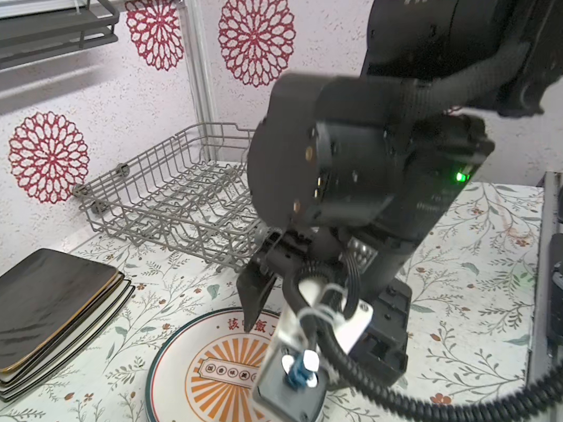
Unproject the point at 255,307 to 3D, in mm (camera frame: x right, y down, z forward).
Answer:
(-23, 73, 282)

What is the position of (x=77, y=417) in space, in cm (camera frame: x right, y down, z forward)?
(-22.8, 21.8, 34.2)

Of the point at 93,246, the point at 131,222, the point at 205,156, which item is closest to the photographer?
the point at 93,246

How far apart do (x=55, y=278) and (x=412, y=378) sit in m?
0.49

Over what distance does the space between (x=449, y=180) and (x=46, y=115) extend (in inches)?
27.88

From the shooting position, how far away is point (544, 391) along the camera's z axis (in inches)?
6.40

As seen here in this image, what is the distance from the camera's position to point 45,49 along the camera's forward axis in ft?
1.73

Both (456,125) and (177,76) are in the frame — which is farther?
(177,76)

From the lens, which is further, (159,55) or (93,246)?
(159,55)

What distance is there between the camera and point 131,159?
0.79 m

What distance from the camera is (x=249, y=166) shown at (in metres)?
0.20

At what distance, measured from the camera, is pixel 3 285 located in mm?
466

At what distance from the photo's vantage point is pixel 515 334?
43.7cm

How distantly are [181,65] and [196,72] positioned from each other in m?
0.05

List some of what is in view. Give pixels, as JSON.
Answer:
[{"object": "grey wire dish rack", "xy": [164, 199]}]

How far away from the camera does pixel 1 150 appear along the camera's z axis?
56.0cm

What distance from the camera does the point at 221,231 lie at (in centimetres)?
60.9

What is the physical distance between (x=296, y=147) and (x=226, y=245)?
469mm
